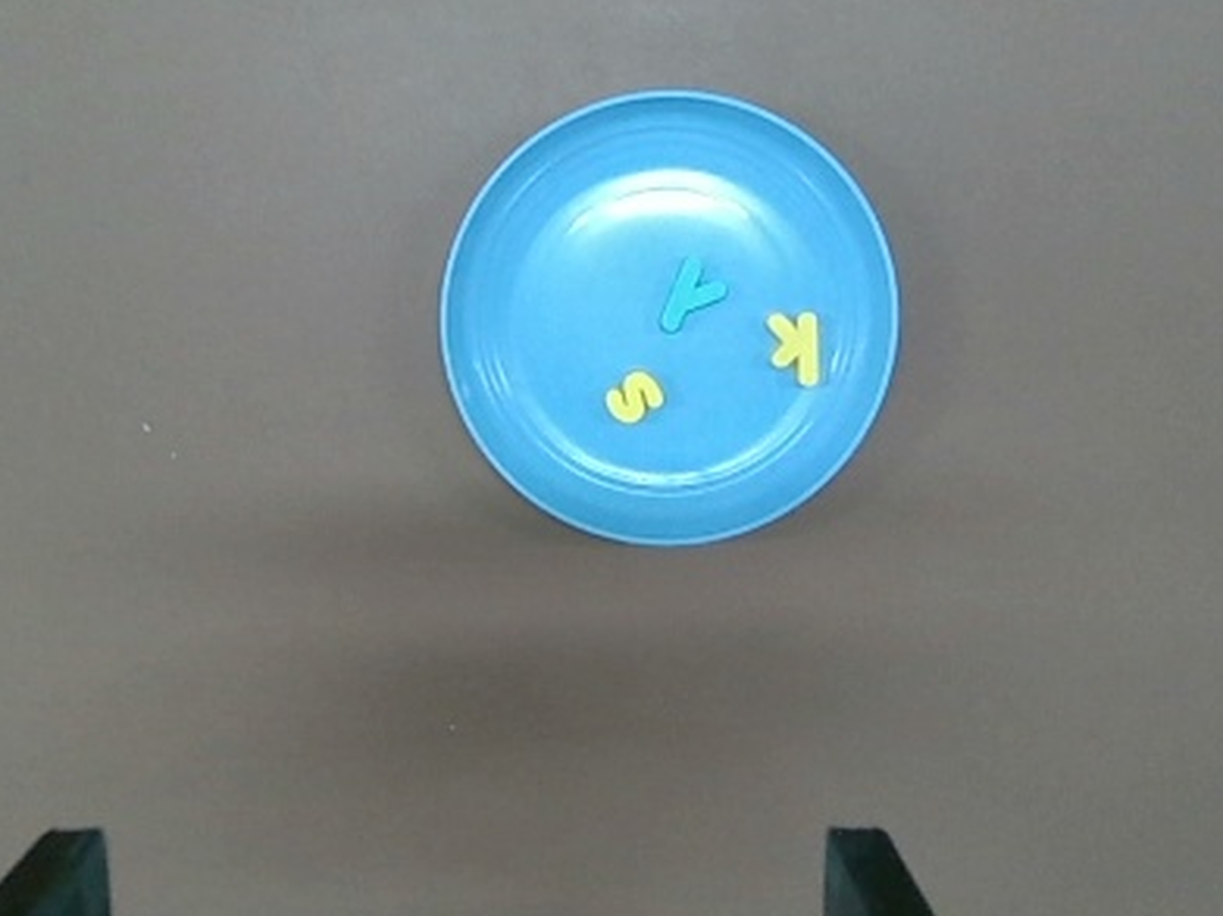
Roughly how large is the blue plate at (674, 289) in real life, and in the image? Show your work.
Actual size ≈ 19.7 cm
Edge pixels: (508, 479), (831, 157)
Apparent size = √((831 - 508)² + (479 - 157)²) = 456 px
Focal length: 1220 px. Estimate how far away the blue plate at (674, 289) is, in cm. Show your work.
Depth = focal length × actual size / apparent size = 1220 × 19.7 / 456 = 52.7 cm
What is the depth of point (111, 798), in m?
0.589
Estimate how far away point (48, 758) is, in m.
0.587
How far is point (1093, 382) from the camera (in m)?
0.547
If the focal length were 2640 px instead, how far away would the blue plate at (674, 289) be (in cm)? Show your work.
Depth = focal length × actual size / apparent size = 2640 × 19.7 / 456 = 114.1 cm
